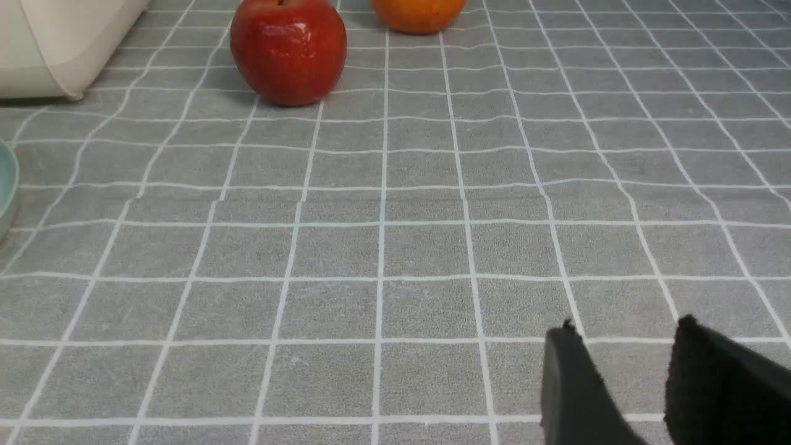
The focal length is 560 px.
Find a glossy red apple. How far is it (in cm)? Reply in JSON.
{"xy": [288, 50], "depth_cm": 38.7}
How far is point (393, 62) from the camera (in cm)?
49.3
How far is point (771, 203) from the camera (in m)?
0.345
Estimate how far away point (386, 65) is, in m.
0.488
